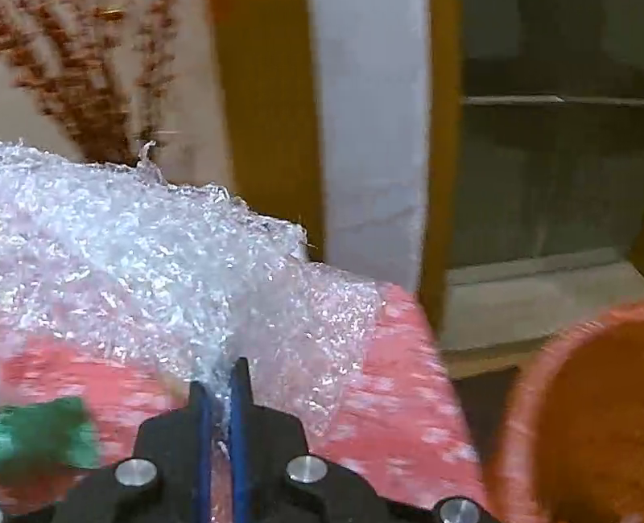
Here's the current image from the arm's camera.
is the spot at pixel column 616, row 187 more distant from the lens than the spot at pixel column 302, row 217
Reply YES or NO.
YES
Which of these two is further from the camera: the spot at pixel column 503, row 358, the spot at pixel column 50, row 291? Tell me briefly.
The spot at pixel column 503, row 358 lies farther out.
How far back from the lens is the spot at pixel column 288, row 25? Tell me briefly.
Maybe 722mm.
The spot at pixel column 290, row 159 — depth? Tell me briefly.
Around 854mm.
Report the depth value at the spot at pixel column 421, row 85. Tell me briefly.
Maybe 821mm.
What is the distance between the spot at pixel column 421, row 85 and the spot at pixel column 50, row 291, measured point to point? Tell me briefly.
approx 803mm
